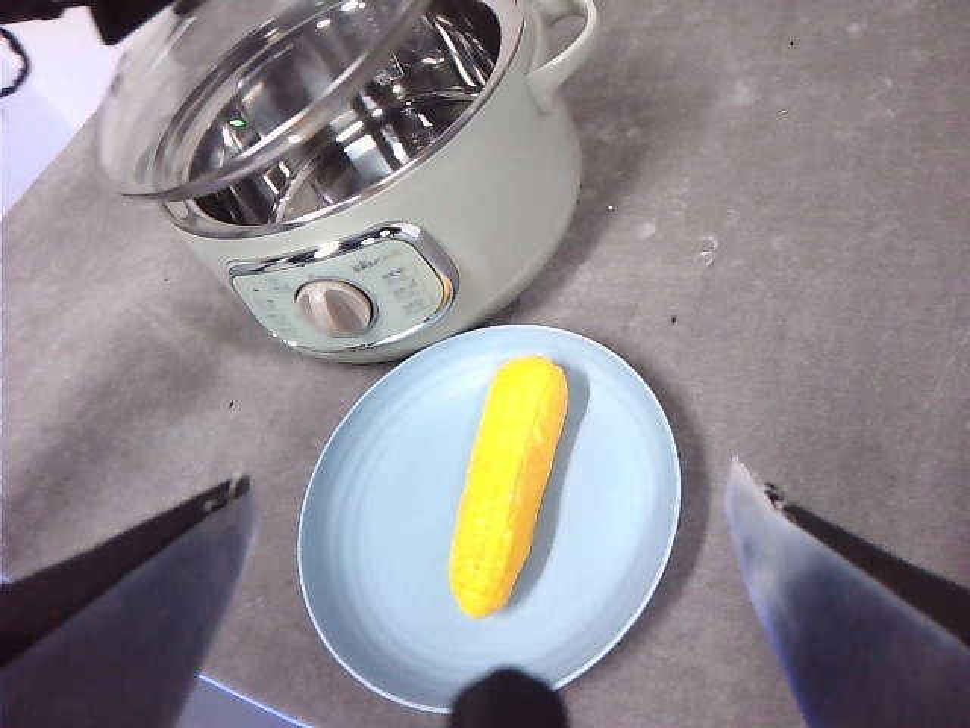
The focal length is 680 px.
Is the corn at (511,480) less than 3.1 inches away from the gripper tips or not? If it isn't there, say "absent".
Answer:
No.
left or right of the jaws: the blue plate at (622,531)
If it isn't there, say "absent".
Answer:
Right.
